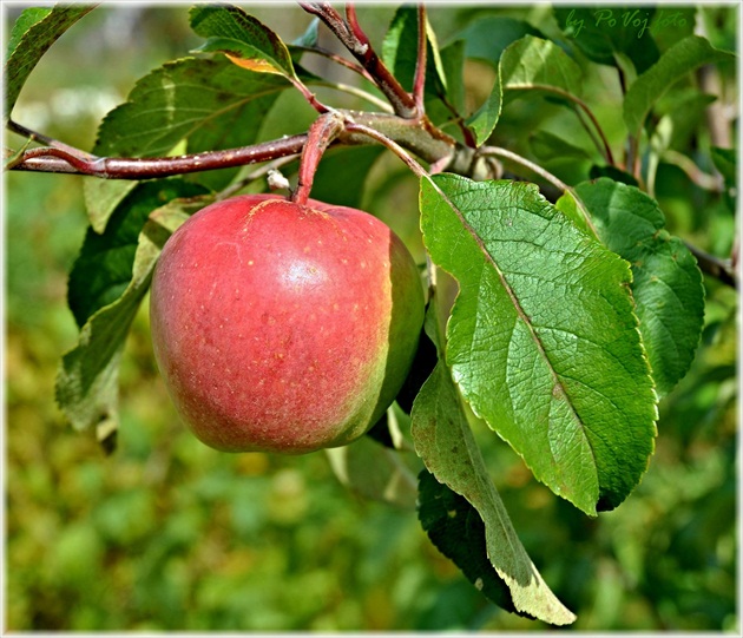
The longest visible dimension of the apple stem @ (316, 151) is 2.8 centimetres.
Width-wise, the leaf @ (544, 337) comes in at 5.0 centimetres.
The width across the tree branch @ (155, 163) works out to 0.5 centimetres.
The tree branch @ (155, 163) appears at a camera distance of 36.2 centimetres.
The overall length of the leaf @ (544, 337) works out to 9.3 centimetres.
